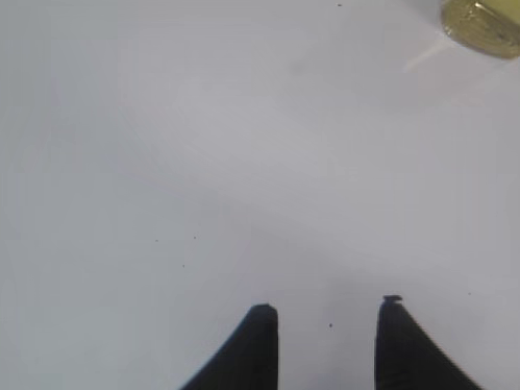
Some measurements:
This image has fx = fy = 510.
Which side of the fingers is the yellow-liquid bottle on, and how far over in cm? Roughly is fine. Answer in a sentence. Answer: My estimate is 9 cm right.
In the wrist camera's image, what's the vertical gap between the yellow-liquid bottle and the gripper's pointing direction in cm? Roughly is fine. Answer in a sentence. Answer: It's 7 cm up.
Is the yellow-liquid bottle still farther away than 30 cm along the line the tool tip is pointing? Answer: no
